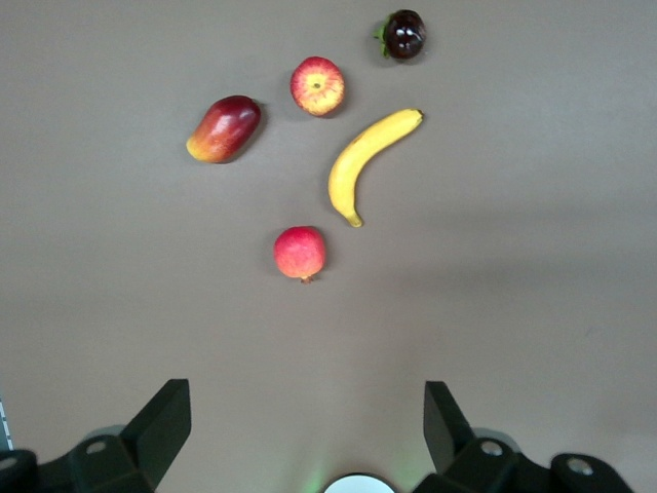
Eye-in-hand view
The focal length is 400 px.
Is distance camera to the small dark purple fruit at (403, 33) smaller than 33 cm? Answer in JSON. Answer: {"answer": false}
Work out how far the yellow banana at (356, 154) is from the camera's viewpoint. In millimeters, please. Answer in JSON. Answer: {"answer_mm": 569}
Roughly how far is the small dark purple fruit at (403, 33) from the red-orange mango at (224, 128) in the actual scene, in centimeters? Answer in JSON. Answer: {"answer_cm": 27.4}
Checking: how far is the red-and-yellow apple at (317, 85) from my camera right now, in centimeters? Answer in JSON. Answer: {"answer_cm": 53.2}
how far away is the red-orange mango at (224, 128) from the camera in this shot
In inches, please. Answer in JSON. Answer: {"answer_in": 21.8}
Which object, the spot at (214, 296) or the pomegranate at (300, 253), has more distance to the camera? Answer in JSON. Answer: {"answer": "spot at (214, 296)"}
